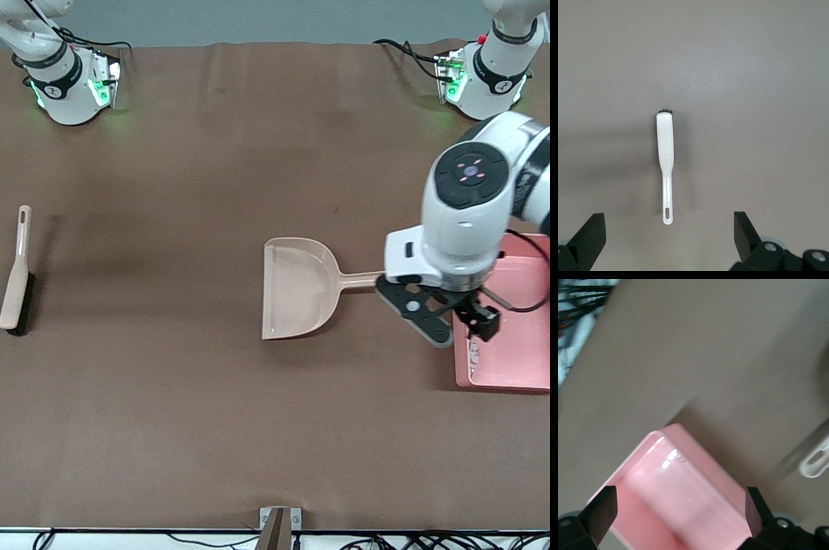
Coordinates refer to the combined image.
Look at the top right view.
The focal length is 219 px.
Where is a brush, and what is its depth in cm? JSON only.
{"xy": [665, 152], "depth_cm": 55.9}
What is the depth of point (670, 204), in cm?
55.8
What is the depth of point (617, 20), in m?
0.539
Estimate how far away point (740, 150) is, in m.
0.614
